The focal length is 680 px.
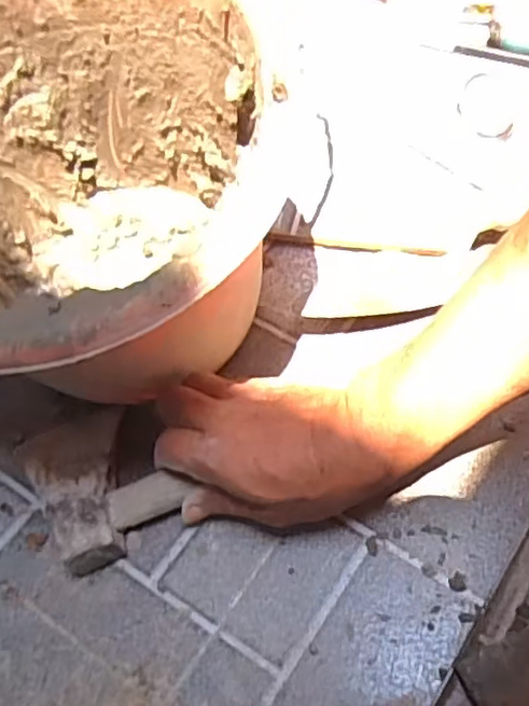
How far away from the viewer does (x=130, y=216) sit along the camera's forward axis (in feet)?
1.85

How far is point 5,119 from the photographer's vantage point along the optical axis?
0.50 m

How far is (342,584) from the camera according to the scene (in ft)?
1.35

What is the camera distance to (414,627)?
15.43 inches

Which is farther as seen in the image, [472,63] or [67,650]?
[472,63]

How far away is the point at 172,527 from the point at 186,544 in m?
0.01

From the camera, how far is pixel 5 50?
480mm

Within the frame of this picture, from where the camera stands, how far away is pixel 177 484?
0.44 meters

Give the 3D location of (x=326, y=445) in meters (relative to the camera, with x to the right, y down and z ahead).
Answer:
(0.038, 0.054, 0.379)

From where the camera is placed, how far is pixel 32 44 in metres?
0.48

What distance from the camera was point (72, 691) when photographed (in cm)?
40.0

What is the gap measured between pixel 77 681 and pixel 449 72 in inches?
24.53

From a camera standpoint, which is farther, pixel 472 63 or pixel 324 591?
pixel 472 63

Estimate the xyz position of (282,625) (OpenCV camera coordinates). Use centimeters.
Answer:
(1.3, 16.7, 40.4)

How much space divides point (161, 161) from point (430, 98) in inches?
12.19

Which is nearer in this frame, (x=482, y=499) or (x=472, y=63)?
(x=482, y=499)

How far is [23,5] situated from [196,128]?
129 millimetres

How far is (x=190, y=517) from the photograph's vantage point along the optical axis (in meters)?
0.43

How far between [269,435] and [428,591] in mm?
140

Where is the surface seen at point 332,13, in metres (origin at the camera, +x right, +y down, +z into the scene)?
(0.077, -0.357, 0.737)

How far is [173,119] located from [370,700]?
1.364ft
